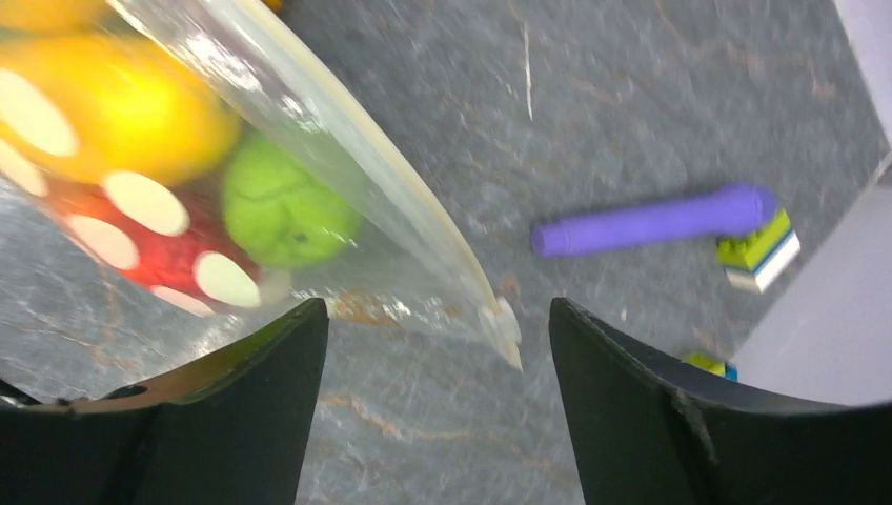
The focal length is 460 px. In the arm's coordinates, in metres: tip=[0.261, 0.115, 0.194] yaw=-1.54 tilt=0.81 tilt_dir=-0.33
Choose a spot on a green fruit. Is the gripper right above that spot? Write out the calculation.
Green fruit: at (292, 223)
Spot straight below the gripper: (350, 242)
Gap right in the image ≈ -0.042 m
Gap up in the image ≈ 0.022 m
Image right, in the arm's axes = (cos(yaw), sin(yaw)) = (cos(-1.54), sin(-1.54)) = (0.031, -1.000)
Image up, in the arm's axes = (-sin(yaw), cos(yaw)) = (1.000, 0.031)
Move = gap right × image right + gap up × image up = -0.042 × (0.031, -1.000) + 0.022 × (1.000, 0.031) = (0.021, 0.043) m
Goal = tip + move = (0.261, 0.115) + (0.021, 0.043) = (0.282, 0.158) m
Distance to move = √(0.021² + 0.043²) = 0.048 m
Lined up (within 0.02 m)? 0.048 ≥ 0.02, so no
